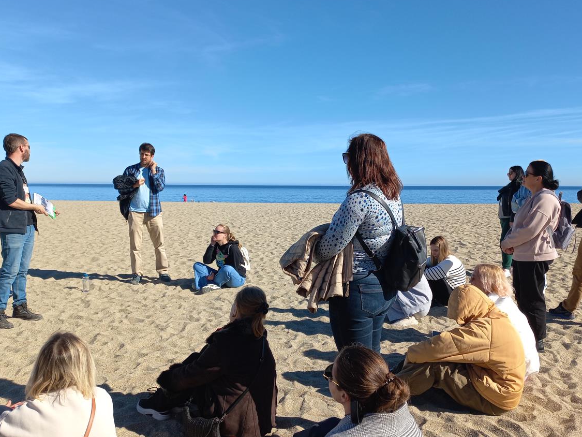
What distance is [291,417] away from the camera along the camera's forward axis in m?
3.48

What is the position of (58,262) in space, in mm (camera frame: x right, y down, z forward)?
(-4817, 929, 9475)

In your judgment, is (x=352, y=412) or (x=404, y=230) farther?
(x=404, y=230)

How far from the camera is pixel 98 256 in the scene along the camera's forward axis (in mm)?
10109

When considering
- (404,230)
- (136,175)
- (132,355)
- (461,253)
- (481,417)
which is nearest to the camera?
(404,230)

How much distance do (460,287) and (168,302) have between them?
15.2 feet

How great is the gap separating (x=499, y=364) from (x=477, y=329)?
35 centimetres

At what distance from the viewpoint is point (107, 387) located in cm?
401

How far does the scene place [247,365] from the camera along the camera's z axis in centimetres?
297

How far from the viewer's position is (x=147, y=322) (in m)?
5.73

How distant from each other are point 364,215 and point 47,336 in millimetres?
4353

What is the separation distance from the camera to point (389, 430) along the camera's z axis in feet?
6.24

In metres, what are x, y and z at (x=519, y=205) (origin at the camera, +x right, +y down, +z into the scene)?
(3.85, -0.21, 7.33)

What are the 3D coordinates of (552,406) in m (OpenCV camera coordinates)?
(2.16, 1.55, 3.53)

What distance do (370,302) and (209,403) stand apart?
1.33m

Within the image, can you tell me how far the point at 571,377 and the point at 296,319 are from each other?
324 centimetres

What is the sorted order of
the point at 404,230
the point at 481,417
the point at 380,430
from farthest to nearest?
1. the point at 481,417
2. the point at 404,230
3. the point at 380,430

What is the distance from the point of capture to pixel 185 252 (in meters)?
10.6

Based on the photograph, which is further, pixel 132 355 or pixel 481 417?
pixel 132 355

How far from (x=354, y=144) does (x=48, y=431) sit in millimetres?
2265

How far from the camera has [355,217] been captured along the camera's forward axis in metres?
2.76

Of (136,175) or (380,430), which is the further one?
(136,175)

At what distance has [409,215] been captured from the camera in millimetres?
22506
